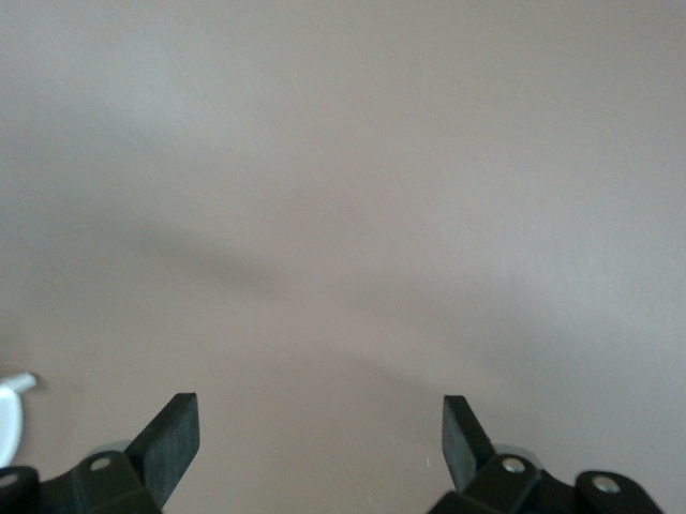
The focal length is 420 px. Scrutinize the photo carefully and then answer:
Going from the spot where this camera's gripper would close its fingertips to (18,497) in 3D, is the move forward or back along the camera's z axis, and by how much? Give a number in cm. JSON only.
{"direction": "back", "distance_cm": 7.2}

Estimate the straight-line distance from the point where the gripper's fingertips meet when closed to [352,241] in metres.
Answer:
0.172

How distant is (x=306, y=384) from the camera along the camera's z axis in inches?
13.11

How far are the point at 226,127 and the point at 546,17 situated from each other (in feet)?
0.803

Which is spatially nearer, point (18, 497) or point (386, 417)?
point (18, 497)

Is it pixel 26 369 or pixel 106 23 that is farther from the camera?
pixel 26 369

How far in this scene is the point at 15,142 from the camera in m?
0.299

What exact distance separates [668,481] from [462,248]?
0.907 feet

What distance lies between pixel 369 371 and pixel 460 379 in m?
0.075

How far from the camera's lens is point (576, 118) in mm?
309

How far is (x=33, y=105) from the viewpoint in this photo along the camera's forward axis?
0.295m

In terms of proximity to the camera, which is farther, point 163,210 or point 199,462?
point 199,462

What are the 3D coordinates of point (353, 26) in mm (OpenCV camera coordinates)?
(5, -168, 294)

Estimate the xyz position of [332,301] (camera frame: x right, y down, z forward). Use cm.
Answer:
(-1.1, 3.1, 32.4)

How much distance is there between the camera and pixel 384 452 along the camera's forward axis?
1.129 feet

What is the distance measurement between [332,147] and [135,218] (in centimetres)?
15.7

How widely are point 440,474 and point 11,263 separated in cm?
37.9

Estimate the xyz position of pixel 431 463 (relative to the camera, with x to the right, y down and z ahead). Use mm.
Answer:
(71, 169, 347)

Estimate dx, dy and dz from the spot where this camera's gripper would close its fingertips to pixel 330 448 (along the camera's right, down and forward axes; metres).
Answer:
(-0.003, 0.092, 0.178)

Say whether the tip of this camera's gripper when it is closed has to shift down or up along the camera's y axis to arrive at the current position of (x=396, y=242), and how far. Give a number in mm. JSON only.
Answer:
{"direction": "up", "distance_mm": 77}

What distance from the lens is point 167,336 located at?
32.3 cm

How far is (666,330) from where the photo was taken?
0.336 meters

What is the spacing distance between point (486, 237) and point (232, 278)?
0.198 m

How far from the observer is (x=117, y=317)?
320mm

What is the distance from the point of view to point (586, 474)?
10.1 centimetres

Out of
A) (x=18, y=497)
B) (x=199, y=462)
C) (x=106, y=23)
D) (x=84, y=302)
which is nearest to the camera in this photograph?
(x=18, y=497)

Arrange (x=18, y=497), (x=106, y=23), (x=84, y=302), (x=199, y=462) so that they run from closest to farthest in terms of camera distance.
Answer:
(x=18, y=497) < (x=106, y=23) < (x=84, y=302) < (x=199, y=462)
